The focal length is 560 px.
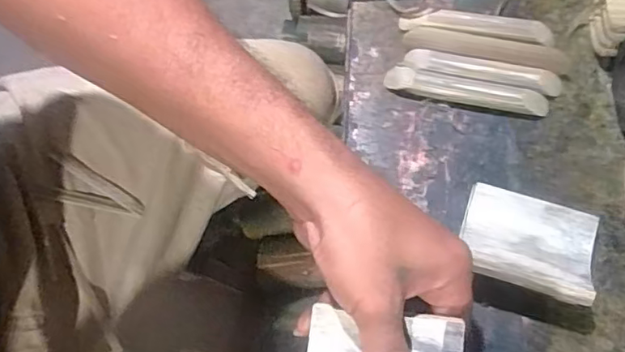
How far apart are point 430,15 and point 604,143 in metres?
0.162

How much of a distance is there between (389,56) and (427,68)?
0.106 ft

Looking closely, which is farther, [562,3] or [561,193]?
[562,3]

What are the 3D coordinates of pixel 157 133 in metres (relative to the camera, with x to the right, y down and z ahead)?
(-0.133, -0.037, 0.512)

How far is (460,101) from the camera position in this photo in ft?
1.350

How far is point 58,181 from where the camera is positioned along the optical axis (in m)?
0.471

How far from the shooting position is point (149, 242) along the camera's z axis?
497mm

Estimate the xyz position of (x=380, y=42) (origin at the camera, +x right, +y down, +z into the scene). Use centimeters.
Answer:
(5.3, -10.2, 43.4)

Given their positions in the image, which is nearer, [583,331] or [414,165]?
[583,331]

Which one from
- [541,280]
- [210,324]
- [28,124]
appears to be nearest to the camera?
[541,280]

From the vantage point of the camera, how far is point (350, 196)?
27.0 cm

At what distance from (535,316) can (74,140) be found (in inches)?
15.09

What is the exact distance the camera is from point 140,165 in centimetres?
50.2

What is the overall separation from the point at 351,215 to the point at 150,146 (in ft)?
0.949

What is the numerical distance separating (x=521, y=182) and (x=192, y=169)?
0.939 feet

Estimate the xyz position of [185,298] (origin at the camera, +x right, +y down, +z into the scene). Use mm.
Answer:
(-199, 195, 923)

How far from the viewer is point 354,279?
0.889 feet

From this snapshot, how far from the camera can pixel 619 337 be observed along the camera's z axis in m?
0.347

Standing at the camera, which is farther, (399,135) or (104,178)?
(104,178)

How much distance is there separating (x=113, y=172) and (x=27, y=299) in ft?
0.401

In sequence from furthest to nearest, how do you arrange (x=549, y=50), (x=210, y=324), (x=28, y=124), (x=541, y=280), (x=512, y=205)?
(x=210, y=324), (x=28, y=124), (x=549, y=50), (x=512, y=205), (x=541, y=280)

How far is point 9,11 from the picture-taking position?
29.6cm

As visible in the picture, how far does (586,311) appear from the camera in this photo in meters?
0.354
